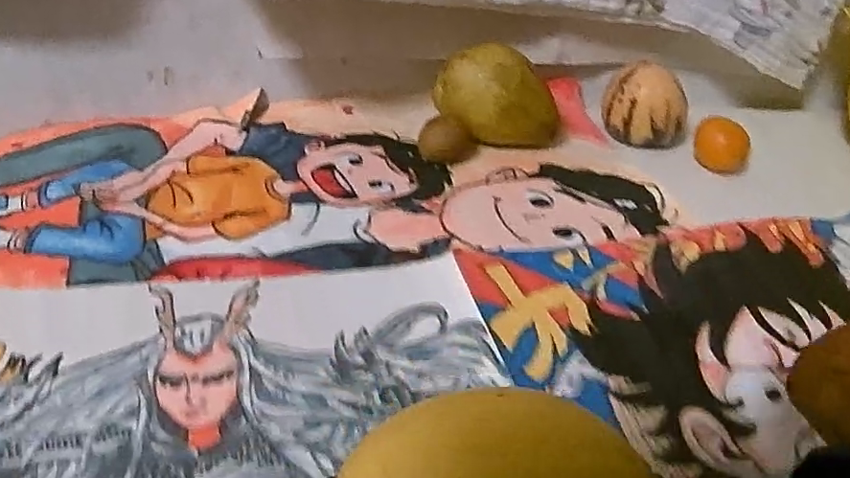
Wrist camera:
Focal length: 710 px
**Question:** To swap the green mango at (496,97) and the cartoon drawings at (257,346), which way should someone at the camera slide the cartoon drawings at (257,346), right or left?
**Answer:** right

**Question:** Suppose the arm on whichever side of the frame is closer handles the cartoon drawings at (257,346). Is that the right-side arm?
**Answer:** no

**Question:** If you rotated the image a full 360 degrees, which side of the small brown fruit at (446,137) would the striped melon-like fruit at (645,103) be on, left or right?
**Answer:** right

**Question:** If a horizontal line swept up the image from its bottom edge, which would it touch first, the striped melon-like fruit at (645,103) or the cartoon drawings at (257,346)?
**Answer:** the cartoon drawings

**Question:** If this photo were mirrored horizontally, would the green mango at (496,97) appear to the left or right of the small orange at (722,145)?
**Answer:** right

**Question:** To shove the striped melon-like fruit at (645,103) toward the middle of the image, which side of it do you press on, right or left?
**Answer:** right

